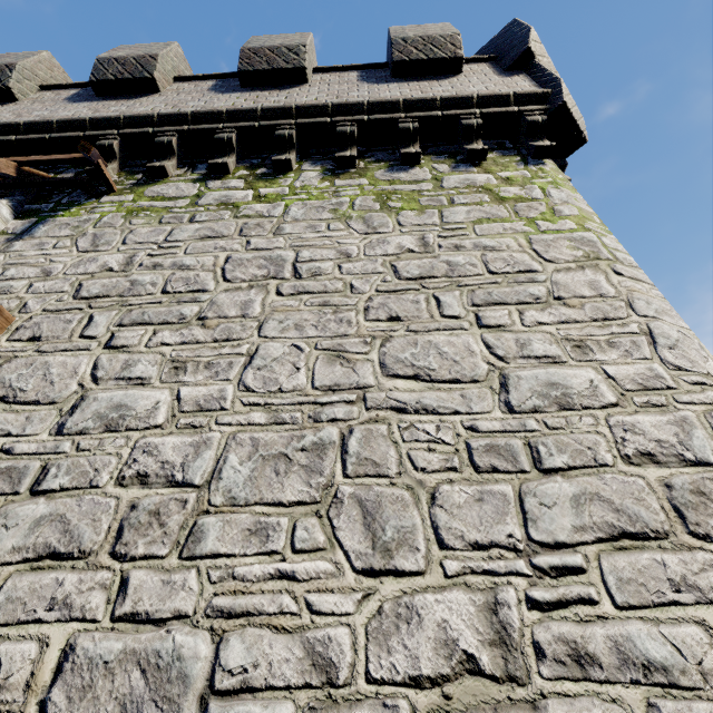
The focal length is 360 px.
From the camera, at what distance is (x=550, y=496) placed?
2293 millimetres

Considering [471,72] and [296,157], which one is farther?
[471,72]

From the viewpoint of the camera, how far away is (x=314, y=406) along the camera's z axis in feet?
9.26

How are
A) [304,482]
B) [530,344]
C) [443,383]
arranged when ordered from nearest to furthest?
[304,482] < [443,383] < [530,344]

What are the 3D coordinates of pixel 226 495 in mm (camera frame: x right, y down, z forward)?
(-876, 936, 2406)

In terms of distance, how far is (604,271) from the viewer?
3686 mm

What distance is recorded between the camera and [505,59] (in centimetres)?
705

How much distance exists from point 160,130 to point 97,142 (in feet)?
3.44

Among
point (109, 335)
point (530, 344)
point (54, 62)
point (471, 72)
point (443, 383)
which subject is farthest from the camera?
point (54, 62)

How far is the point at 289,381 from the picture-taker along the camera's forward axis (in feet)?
9.81

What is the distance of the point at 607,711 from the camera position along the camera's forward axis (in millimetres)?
1666

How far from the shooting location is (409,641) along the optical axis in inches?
73.5

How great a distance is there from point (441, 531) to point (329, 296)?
2373 millimetres

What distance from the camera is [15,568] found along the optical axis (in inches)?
86.0

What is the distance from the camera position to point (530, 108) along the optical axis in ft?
18.7

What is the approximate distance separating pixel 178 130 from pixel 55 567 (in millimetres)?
6429

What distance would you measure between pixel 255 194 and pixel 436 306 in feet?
11.1

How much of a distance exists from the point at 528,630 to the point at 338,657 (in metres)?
1.01

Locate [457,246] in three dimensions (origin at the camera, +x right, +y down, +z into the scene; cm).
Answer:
(116, -126, 409)

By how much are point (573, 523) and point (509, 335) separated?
1.57m

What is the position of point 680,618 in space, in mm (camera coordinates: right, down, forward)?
(1695, 1374, 1867)

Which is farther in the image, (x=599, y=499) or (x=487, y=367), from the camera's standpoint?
(x=487, y=367)

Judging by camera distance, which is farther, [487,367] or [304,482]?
[487,367]
